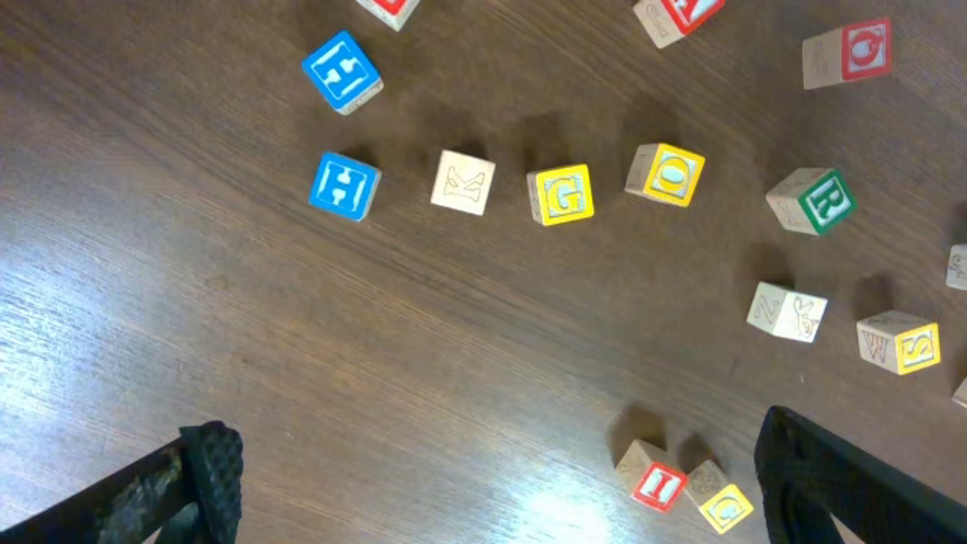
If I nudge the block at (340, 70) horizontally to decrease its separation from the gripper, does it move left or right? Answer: right
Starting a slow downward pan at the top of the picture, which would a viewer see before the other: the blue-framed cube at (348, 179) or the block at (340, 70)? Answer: the block
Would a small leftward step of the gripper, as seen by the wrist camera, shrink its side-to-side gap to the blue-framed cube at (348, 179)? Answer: yes
